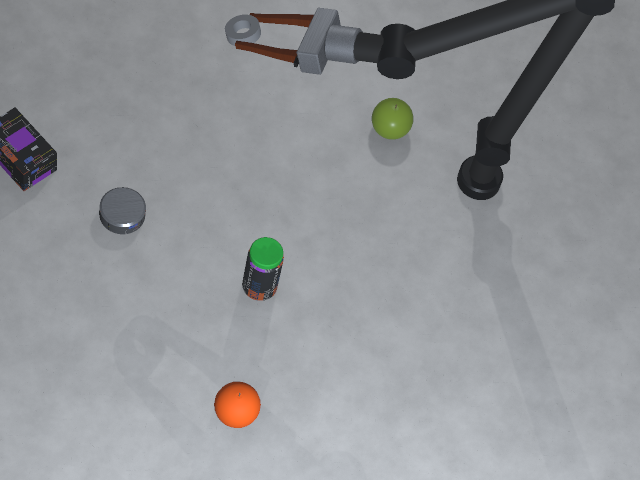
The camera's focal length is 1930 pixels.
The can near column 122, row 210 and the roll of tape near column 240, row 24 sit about 0.43 meters from each other.
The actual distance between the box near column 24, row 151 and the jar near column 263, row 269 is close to 0.51 meters.
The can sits 3.54 meters from the camera.
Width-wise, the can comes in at 0.08 meters.
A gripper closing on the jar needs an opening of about 0.06 meters.
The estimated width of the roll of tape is 0.06 meters.
